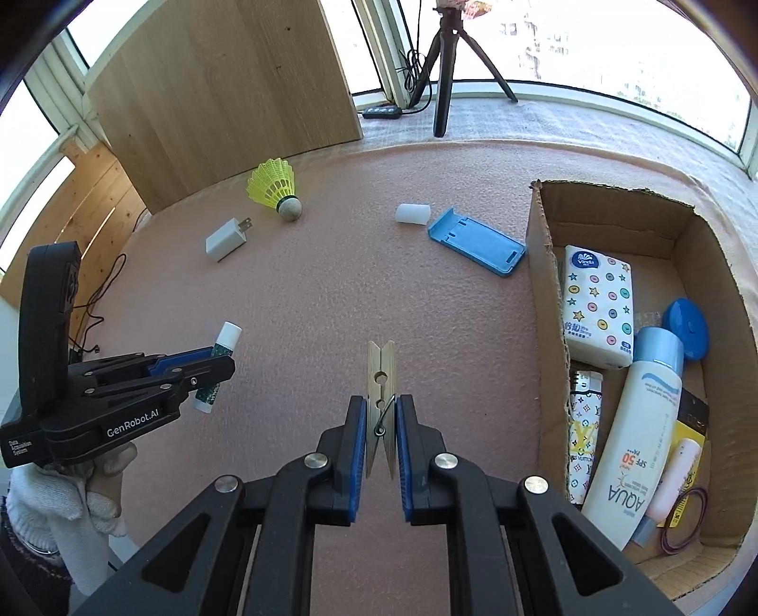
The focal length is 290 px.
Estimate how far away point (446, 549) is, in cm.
13.5
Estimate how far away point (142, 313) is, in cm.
32.6
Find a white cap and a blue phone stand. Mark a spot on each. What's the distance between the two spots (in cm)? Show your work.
White cap: at (413, 213), depth ~ 24.3 cm
Blue phone stand: at (476, 241), depth ~ 22.0 cm
Gap in the image plane ~ 5.7 cm
Depth gap = 24.3 - 22.0 = 2.3 cm
Total distance = sqrt(gap in the image plane**2 + depth gap**2) = sqrt(5.7**2 + 2.3**2) = 6.1 cm
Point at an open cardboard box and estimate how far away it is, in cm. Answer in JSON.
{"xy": [544, 284], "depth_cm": 14.9}
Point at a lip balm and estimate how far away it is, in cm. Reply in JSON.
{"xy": [218, 350], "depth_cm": 19.1}
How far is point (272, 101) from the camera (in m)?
0.311
